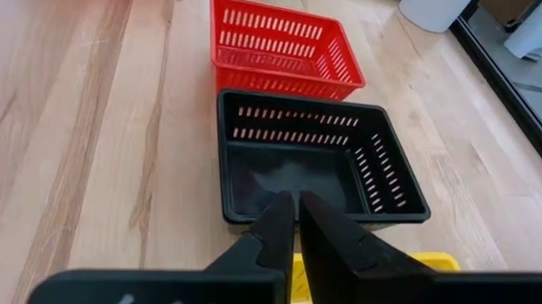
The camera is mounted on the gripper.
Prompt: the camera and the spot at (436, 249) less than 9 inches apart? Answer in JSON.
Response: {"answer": false}

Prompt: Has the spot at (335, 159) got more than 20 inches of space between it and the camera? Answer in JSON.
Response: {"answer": false}

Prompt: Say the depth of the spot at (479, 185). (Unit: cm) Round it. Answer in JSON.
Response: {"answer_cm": 37}

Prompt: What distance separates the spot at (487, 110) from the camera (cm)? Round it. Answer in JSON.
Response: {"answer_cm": 47}

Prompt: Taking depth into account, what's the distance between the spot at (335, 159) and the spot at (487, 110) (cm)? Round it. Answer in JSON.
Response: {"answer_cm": 30}

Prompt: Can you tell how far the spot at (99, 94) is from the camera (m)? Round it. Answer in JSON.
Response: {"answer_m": 0.29}

